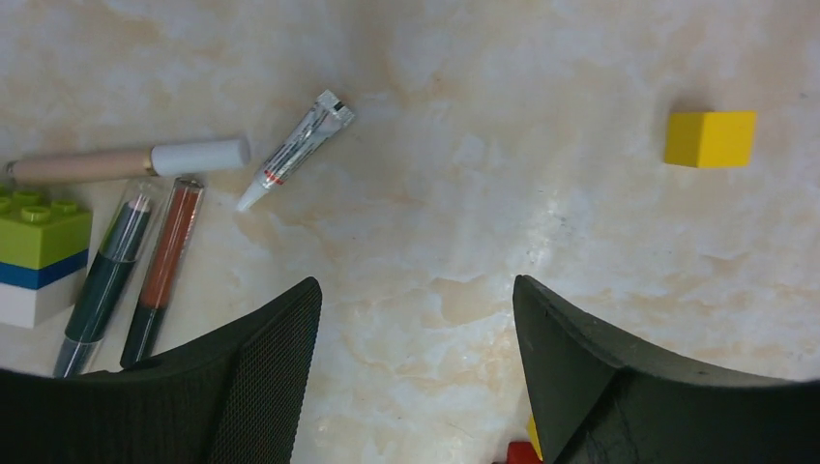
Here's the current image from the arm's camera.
Is the target, the beige tube seen at (124,163), left or right of where the fingers are? left
how far do the fingers have to go forward to get to the beige tube seen at (124,163)
A rough figure will do. Spell it out. six centimetres
